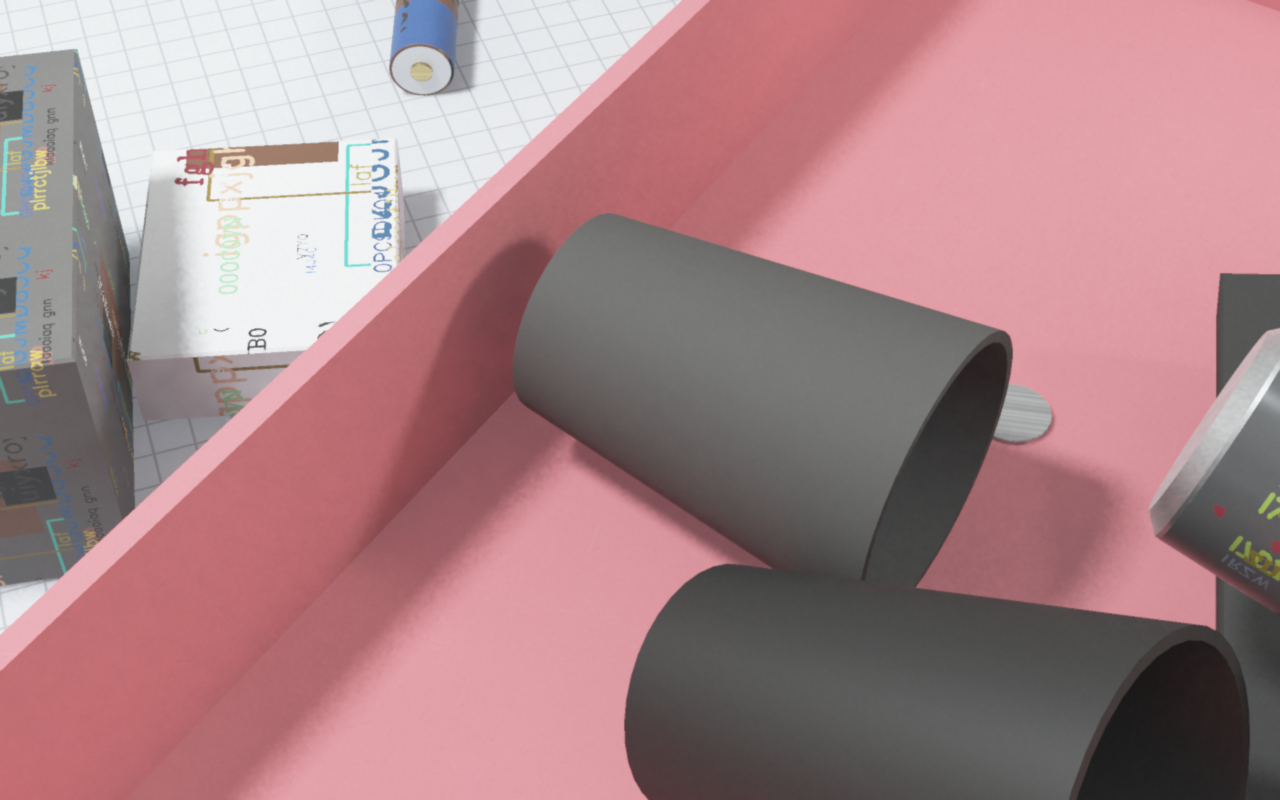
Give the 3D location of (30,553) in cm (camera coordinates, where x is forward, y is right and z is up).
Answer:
(49.7, -15.4, -3.9)

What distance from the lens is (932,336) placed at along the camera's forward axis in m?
0.455

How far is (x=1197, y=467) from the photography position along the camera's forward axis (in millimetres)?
394

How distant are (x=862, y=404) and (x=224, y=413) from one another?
0.192 metres

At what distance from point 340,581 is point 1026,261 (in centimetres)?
22.6

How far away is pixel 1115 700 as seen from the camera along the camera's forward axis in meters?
0.354

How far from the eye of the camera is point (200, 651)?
46.0 centimetres

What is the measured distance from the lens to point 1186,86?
643mm

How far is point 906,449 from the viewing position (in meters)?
0.438

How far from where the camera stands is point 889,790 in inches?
14.69

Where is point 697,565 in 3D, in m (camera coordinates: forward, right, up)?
(0.507, 0.015, -0.043)

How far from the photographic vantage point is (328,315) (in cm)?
53.7

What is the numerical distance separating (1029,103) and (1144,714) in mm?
275

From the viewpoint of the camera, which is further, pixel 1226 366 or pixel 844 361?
pixel 1226 366

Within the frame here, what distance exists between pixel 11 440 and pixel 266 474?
0.065m

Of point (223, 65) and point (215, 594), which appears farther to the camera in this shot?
point (223, 65)

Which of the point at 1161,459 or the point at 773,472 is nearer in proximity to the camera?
the point at 773,472
